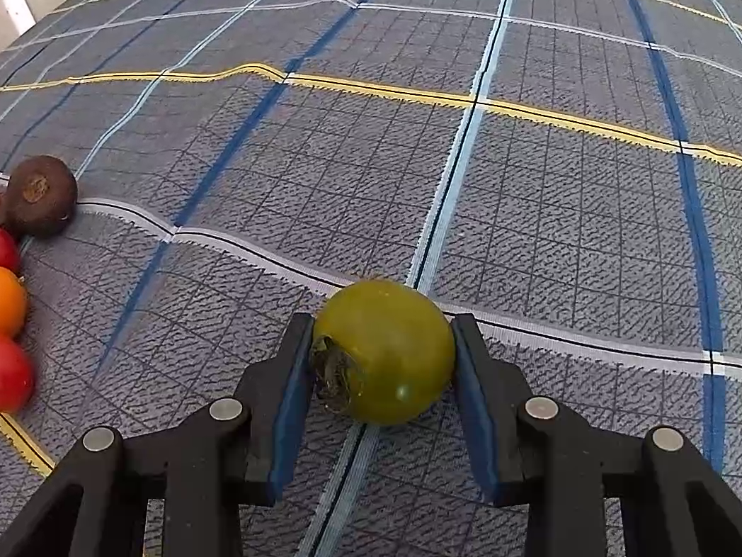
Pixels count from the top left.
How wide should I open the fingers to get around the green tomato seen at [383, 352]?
I'd say 3.3 cm.
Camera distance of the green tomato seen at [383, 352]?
9.4 cm, roughly.
